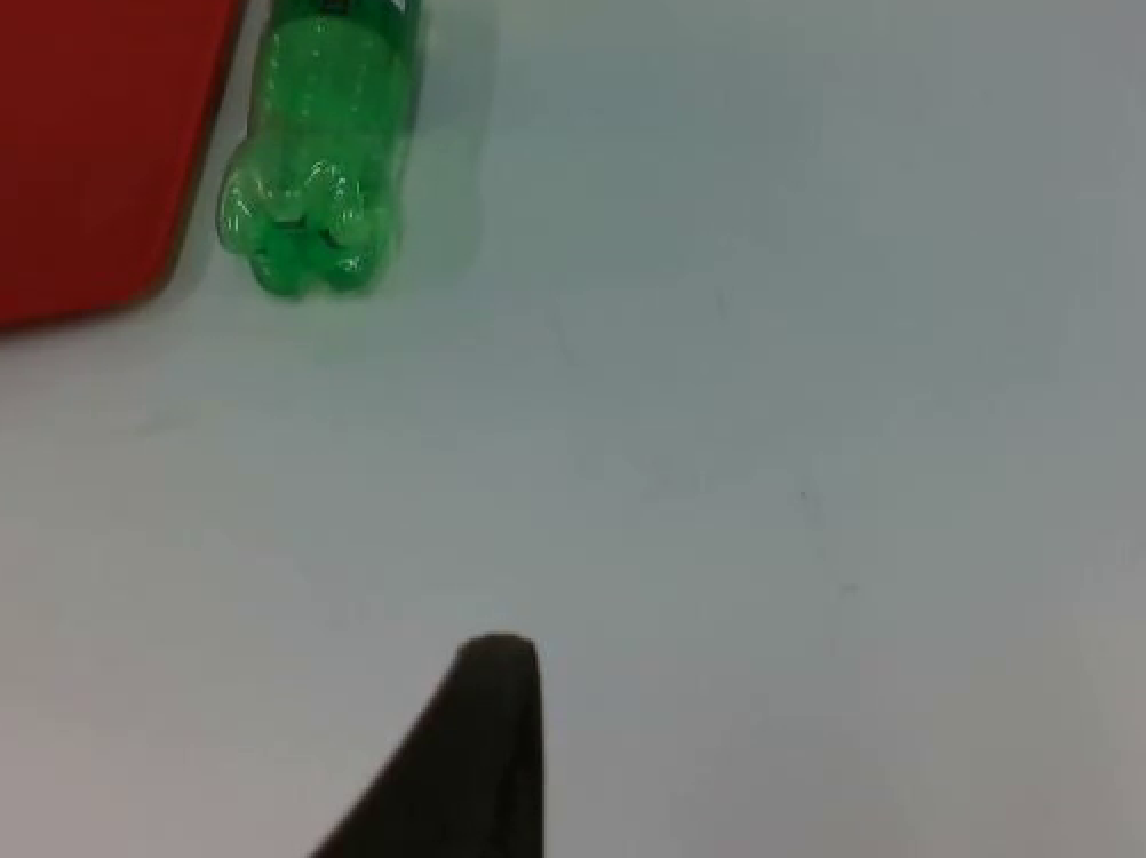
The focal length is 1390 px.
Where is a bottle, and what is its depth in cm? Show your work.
Location: (312, 184)
Endpoints: (256, 64), (413, 83)
Apparent size = sqrt((413 - 256)^2 + (83 - 64)^2) = 158 px
Physical size ≈ 5.9 cm
Distance from the camera = focal length * physical size / apparent size = 1390 * 5.9 / 158 = 51.9 cm
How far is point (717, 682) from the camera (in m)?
0.41
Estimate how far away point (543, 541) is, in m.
0.44
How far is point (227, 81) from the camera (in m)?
0.59
